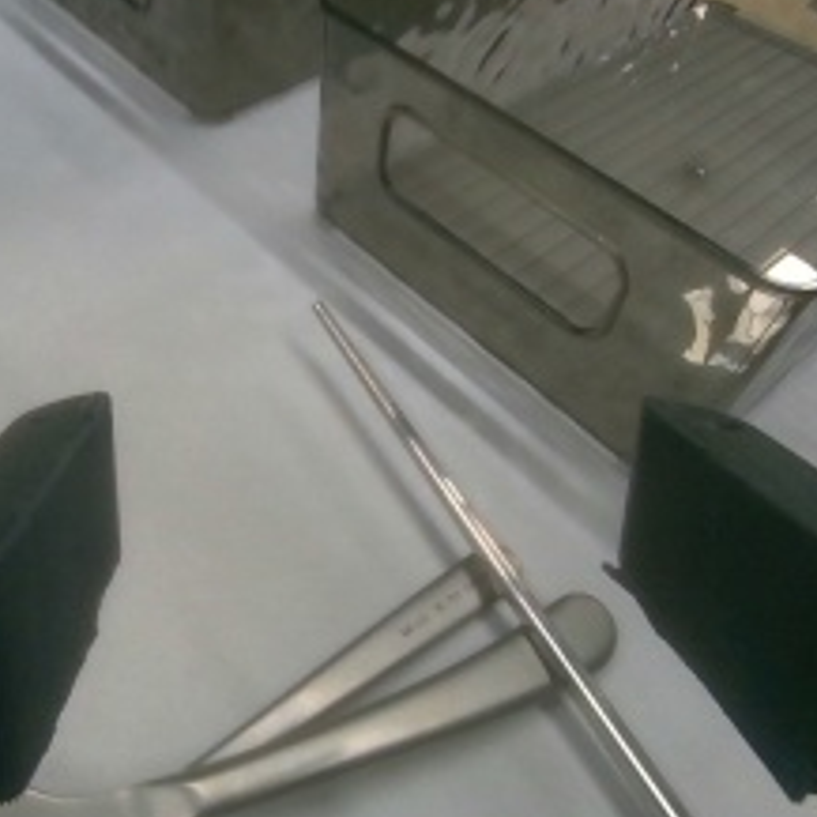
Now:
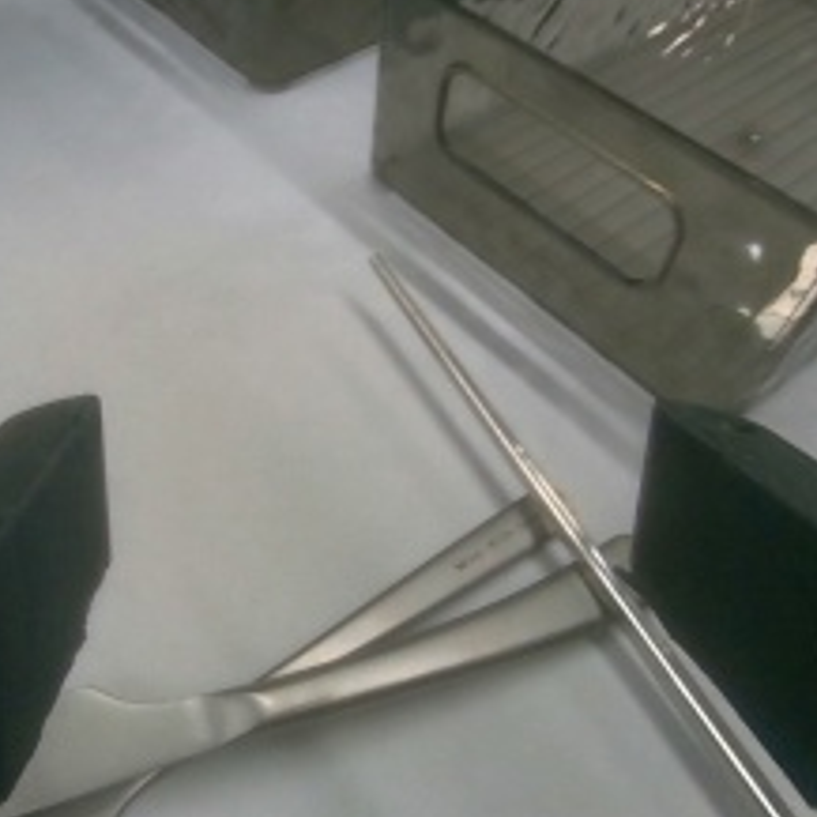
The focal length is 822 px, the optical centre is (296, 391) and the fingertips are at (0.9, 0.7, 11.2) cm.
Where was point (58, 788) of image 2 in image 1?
out of view
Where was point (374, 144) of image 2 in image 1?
[318, 180]
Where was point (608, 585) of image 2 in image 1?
[555, 649]
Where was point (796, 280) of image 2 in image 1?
[739, 332]
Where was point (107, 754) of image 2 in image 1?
out of view
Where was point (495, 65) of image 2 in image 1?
[435, 109]
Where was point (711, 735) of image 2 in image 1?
[662, 805]
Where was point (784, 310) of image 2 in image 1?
[730, 363]
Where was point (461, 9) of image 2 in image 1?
[399, 50]
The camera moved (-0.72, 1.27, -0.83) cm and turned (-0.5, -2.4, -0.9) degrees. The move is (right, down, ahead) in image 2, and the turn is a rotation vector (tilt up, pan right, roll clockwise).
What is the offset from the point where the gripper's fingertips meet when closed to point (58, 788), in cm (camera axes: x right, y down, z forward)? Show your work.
In image 1: out of view, so can't triangulate
Depth ≈ 15.9 cm
Right of the camera = (x - centre x) × depth / focal length = (58 - 296) × 15.9 / 822 = -4.6 cm
Down from the camera = (y - centre y) × depth / focal length = (788 - 391) × 15.9 / 822 = 7.7 cm
From the fingertips = (right, down, depth) - fingertips = (-4.6, 7.7, 15.9) - (0.9, 0.7, 11.2) = (-5.5, 7.0, 4.7) cm
Would closing now pinch that exact spot? no
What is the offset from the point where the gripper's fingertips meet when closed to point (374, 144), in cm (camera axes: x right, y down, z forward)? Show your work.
In image 1: (318, 180)
Lens distortion: small
With the camera's turn undone = (318, 180) rotated by (0.5, 2.4, 0.9) degrees = (356, 173)
Shift in y = 173 - 144 = 29 px
Pixels from centre = 173 - 391 = -218 px
Depth = (focal length × move down - pixels from centre × move ahead) / shift = (822 × 1.27 - (-218) × (-0.83)) / 29 = (1043.94 - 180.94) / 29 = 863 / 29 = 29.8 cm
Right of the camera = (x - centre x) × depth / focal length = (374 - 296) × 29.8 / 822 = 2.8 cm
Down from the camera = (y - centre y) × depth / focal length = (144 - 391) × 29.8 / 822 = -9.0 cm
From the fingertips = (right, down, depth) - fingertips = (2.8, -9.0, 29.8) - (0.9, 0.7, 11.2) = (1.9, -9.7, 18.6) cm
Would closing now pinch that exact spot? no
